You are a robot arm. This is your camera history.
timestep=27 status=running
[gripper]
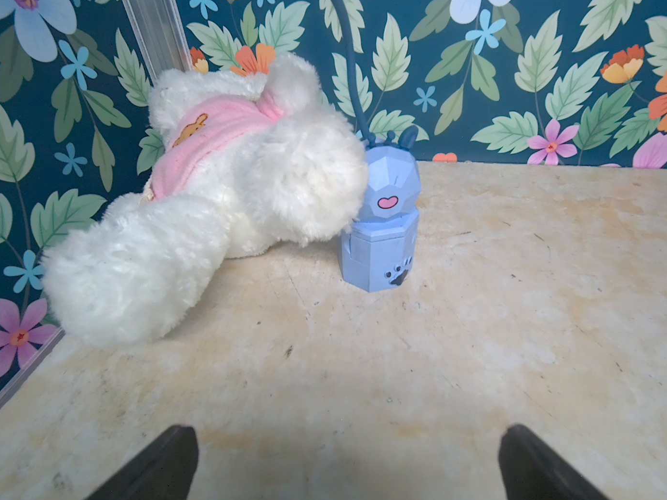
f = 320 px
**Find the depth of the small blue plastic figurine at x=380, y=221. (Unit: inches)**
8.6 in

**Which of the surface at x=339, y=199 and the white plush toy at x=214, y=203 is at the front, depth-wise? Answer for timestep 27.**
the surface at x=339, y=199

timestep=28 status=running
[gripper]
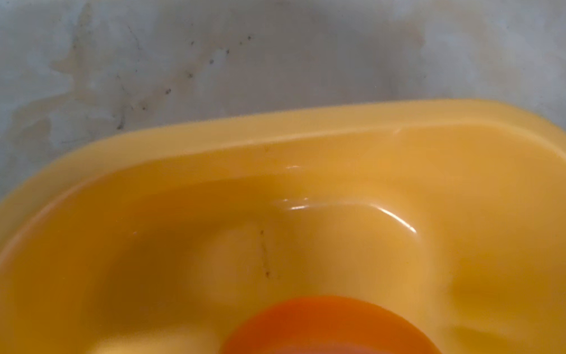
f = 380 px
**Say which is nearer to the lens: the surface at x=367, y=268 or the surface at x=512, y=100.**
the surface at x=367, y=268

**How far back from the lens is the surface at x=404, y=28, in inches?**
6.6 in

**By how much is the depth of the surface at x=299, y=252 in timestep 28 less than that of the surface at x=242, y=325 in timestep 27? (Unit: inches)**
3.6 in

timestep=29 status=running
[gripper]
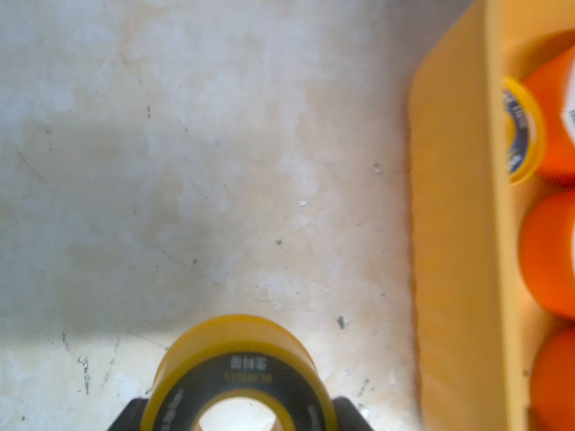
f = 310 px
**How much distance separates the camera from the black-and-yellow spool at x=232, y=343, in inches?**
2.9 in

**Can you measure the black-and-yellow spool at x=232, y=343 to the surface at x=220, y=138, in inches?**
4.5 in

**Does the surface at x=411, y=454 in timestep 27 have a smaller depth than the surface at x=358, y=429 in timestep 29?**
no

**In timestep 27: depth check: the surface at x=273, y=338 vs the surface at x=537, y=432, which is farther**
the surface at x=273, y=338

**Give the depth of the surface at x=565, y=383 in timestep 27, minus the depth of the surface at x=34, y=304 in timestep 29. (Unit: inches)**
2.2 in

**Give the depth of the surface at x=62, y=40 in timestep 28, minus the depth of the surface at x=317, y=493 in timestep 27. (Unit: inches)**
-0.9 in

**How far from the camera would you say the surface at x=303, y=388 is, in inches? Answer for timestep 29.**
3.1 in

